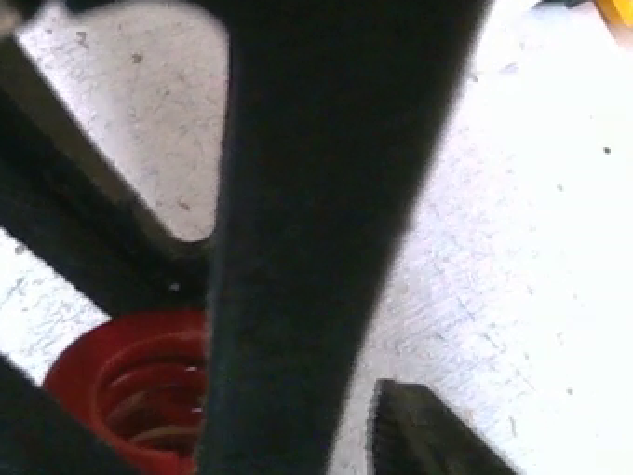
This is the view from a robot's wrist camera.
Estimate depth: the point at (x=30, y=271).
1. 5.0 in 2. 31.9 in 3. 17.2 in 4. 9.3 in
4.
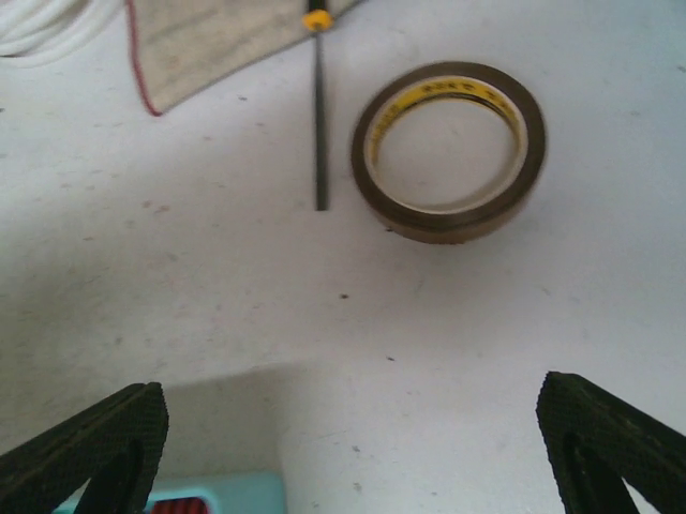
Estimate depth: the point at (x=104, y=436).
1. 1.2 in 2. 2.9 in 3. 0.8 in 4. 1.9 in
2.
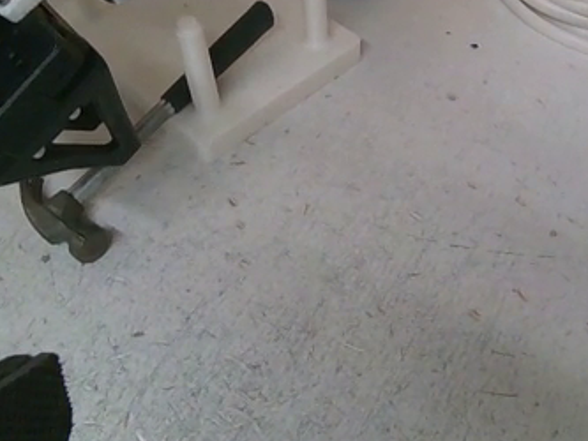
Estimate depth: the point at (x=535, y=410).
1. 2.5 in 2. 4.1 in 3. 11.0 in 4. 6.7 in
3.
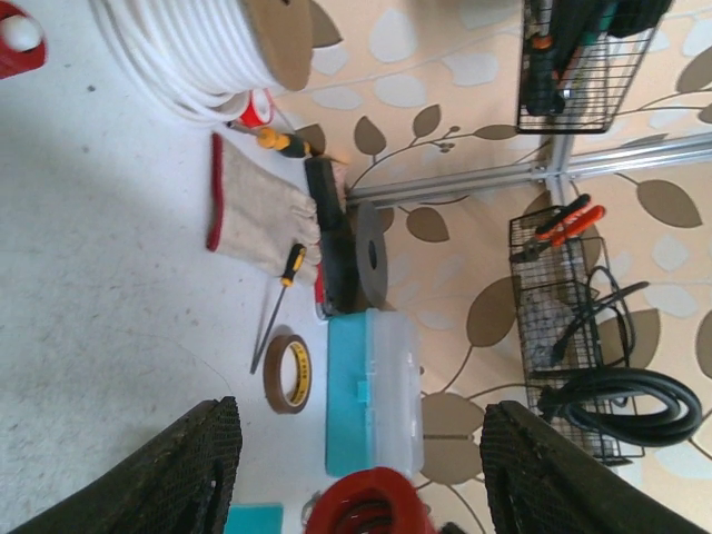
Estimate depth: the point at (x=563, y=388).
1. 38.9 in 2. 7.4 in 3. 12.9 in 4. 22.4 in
4.
